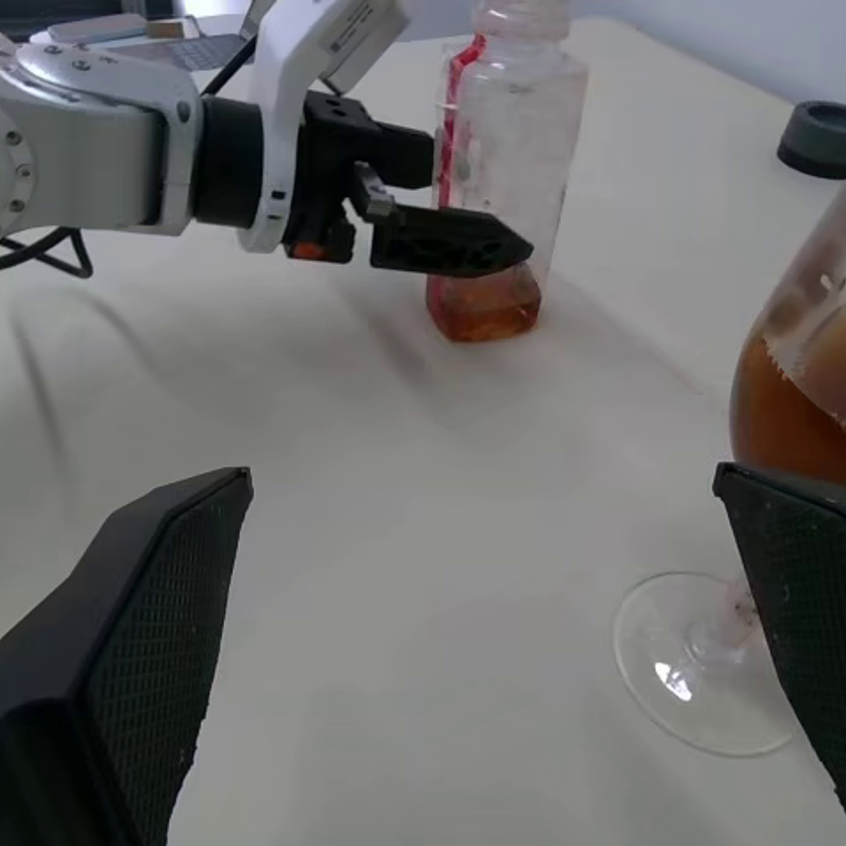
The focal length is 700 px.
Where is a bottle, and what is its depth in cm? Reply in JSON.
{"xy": [513, 89], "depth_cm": 26.9}
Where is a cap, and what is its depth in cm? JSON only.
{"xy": [825, 140], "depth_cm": 50.6}
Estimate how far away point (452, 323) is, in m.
0.345
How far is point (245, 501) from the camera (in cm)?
10.1
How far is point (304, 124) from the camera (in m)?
0.268
